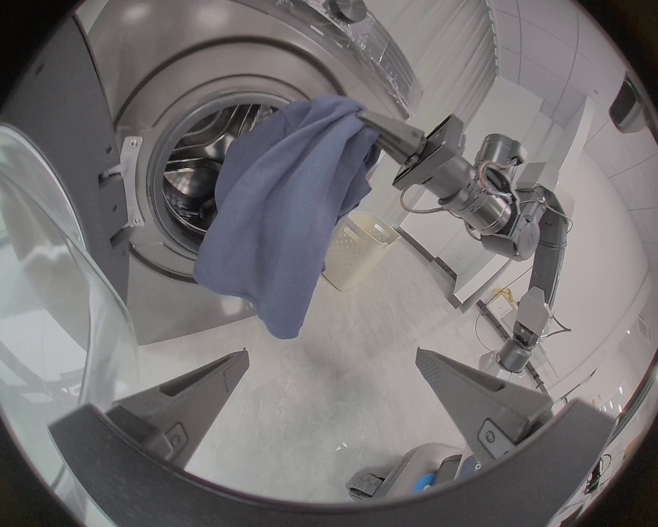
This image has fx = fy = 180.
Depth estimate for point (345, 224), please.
I'd estimate 799 millimeters.
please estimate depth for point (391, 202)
Approximately 1874 millimeters.
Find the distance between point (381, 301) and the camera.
Depth: 1053 millimeters.
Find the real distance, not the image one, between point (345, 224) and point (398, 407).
Looks like 816 millimeters.
